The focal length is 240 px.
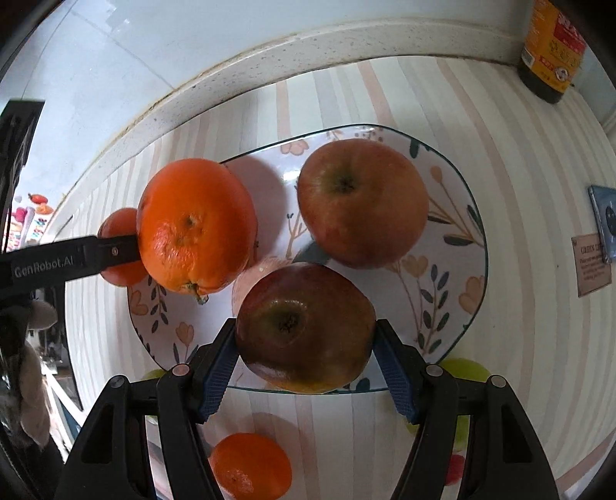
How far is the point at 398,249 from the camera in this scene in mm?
97

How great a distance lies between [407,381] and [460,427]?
6.0 cm

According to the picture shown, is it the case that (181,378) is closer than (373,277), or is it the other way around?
(181,378)

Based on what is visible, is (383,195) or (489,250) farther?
(489,250)

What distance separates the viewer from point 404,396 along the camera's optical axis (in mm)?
64

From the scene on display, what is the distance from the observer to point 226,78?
0.591 ft

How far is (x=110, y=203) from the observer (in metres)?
0.263

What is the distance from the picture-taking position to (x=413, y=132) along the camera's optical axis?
0.483 feet

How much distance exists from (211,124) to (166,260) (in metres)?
0.183

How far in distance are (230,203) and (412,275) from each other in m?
0.108

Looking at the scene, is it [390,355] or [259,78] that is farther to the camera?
[259,78]

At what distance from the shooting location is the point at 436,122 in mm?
142

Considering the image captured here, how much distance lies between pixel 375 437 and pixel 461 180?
173 mm

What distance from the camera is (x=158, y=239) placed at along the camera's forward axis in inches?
4.05

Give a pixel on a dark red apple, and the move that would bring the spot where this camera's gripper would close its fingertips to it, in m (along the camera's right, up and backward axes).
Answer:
[304, 327], offset (-0.002, 0.013, 0.046)

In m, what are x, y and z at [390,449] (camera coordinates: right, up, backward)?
(0.059, -0.133, -0.122)

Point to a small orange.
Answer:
(250, 467)

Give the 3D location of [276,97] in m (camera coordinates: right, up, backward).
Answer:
(-0.029, 0.158, -0.189)

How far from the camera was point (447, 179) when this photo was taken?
11.3cm

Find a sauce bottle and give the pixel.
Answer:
[551,46]
